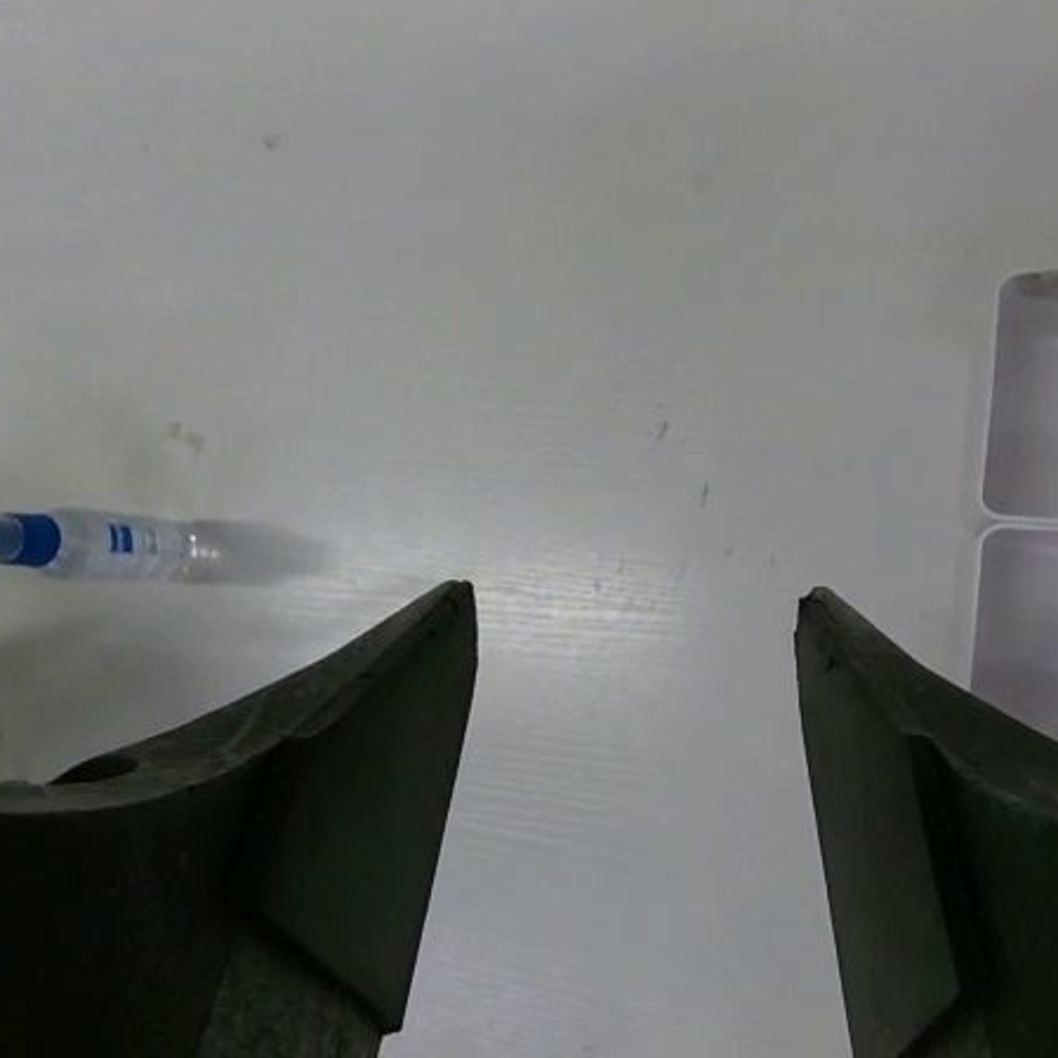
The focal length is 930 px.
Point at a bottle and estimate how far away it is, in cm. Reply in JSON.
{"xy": [64, 540], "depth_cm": 39.3}
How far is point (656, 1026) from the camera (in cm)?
40.1
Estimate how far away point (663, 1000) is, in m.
0.402
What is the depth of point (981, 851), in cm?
6.1
